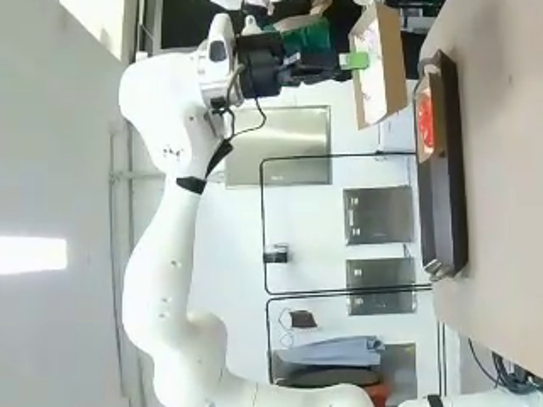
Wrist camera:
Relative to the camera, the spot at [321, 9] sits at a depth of 3.03 m.
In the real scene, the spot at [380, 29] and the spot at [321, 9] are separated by 2.42 m, point to point.
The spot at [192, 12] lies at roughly 4.80 m from the camera.
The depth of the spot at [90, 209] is 3.82 m.
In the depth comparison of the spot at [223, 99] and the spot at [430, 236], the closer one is the spot at [223, 99].
